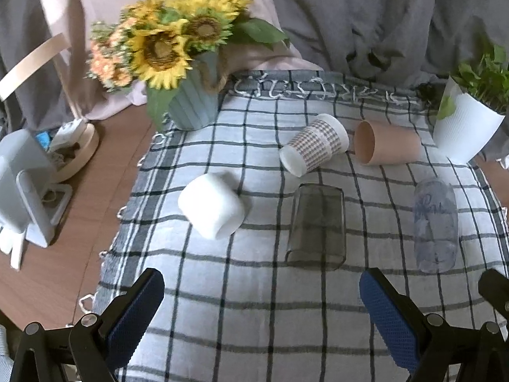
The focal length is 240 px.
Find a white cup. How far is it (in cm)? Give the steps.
Pixel: (213, 209)
Edges: (192, 225), (231, 189)
Size in the image = √((231 - 192)² + (225 - 189)²) = 53 px
Real size ≈ 6.4 cm
Depth = focal length × real size / size in the image = 240 × 6.4 / 53 = 29.0 cm
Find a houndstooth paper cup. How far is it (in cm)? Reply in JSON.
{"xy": [323, 138], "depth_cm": 33.0}
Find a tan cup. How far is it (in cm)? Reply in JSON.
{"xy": [379, 142], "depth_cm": 31.8}
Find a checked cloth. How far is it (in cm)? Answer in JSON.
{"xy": [256, 344], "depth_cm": 23.4}
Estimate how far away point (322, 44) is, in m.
0.426
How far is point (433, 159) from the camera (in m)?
0.376
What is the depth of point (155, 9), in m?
0.217
